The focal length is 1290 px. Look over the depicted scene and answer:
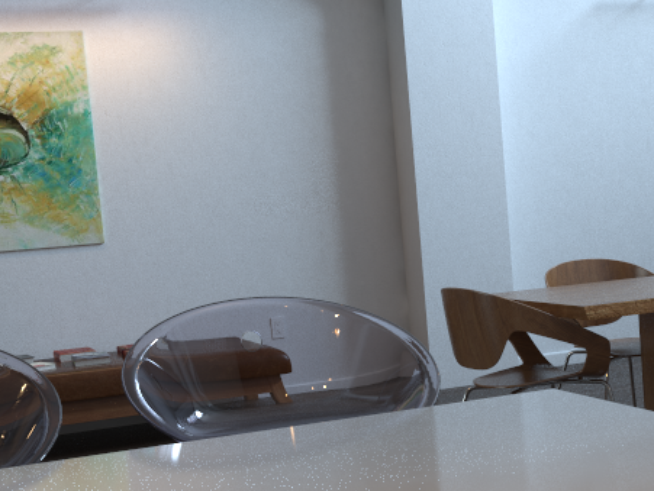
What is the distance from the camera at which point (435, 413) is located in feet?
6.12

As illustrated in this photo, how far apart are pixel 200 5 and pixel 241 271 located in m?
1.58

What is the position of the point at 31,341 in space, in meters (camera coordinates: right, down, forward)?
(-1.65, 0.54, 7.42)

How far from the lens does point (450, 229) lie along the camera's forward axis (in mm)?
7869

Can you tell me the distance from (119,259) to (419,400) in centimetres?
561

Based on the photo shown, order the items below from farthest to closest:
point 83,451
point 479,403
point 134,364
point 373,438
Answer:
point 83,451, point 134,364, point 479,403, point 373,438

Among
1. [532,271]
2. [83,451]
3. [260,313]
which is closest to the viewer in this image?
[260,313]

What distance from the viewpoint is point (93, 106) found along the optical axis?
7.53 metres

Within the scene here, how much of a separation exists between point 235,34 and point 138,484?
21.0ft

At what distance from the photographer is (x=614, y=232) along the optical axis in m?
8.56

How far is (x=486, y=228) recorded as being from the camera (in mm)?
7946

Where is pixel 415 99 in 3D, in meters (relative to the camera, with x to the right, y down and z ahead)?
(0.54, -0.88, 7.80)

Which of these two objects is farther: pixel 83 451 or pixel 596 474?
pixel 83 451

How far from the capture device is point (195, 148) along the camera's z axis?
770cm

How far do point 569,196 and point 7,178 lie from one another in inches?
139

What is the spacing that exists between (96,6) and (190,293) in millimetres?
1712

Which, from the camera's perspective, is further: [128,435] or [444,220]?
[444,220]

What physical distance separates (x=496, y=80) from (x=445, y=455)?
21.6 feet

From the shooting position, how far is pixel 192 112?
25.2 feet

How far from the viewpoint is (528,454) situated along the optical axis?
1513 millimetres

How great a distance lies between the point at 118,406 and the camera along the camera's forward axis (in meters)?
6.70

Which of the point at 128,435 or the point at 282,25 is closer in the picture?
the point at 128,435

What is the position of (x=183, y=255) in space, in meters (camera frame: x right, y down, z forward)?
(-0.83, 0.06, 7.68)
